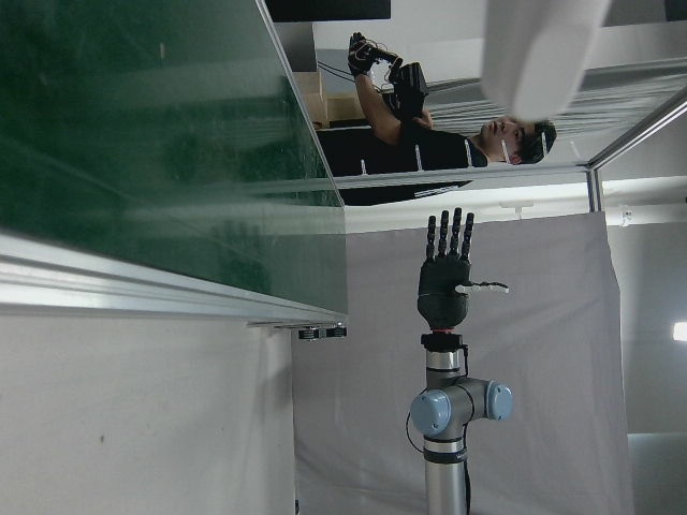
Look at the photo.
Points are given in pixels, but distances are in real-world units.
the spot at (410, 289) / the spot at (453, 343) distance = 0.42m
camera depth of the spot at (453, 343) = 1.07m
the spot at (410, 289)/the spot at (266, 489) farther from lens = the spot at (410, 289)
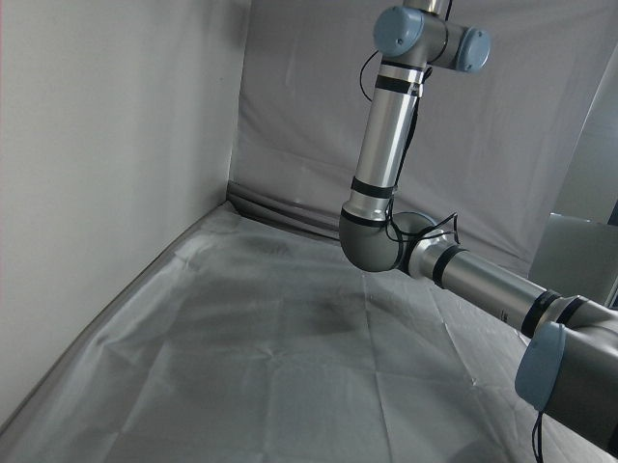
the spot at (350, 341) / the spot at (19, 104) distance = 0.65m
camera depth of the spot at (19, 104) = 0.43m
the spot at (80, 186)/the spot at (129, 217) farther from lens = the spot at (129, 217)
